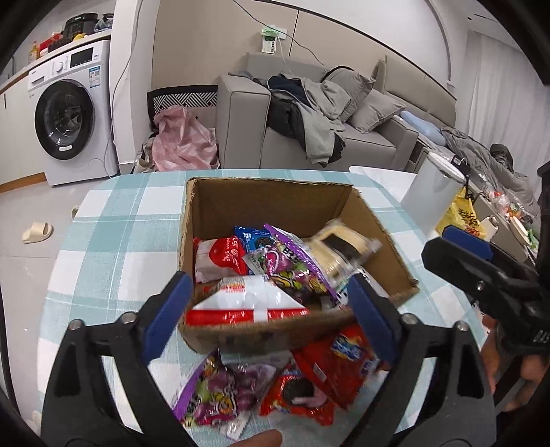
Which one is closer to the lens, the surface at x=224, y=259 or the surface at x=395, y=120, in this image?
Answer: The surface at x=224, y=259.
checking depth order, the surface at x=235, y=378 or the surface at x=249, y=146 nearer the camera?
Answer: The surface at x=235, y=378.
What's the spatial distance between the surface at x=240, y=298 and the surface at x=249, y=146?
Answer: 1.155 m.
depth check: the surface at x=182, y=204 vs the surface at x=240, y=298, which is farther
Answer: The surface at x=182, y=204.
the depth at the surface at x=132, y=134?
Answer: 1.176 m.
